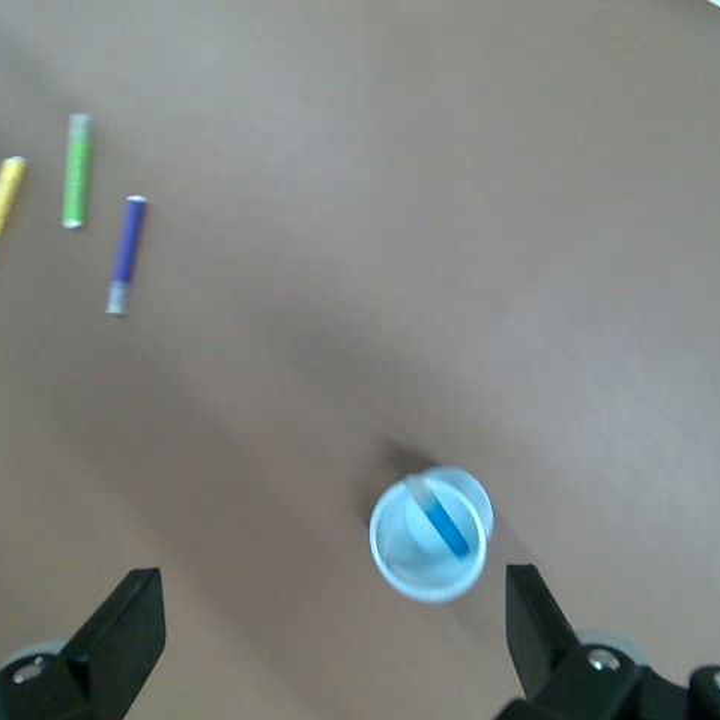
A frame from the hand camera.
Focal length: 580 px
How much reach is still needed along the approach axis to get level with the cup?
A) 0.310 m B) 0.629 m
A)
Gripper needs to go left or right to reach the cup?
A) right B) left
A)
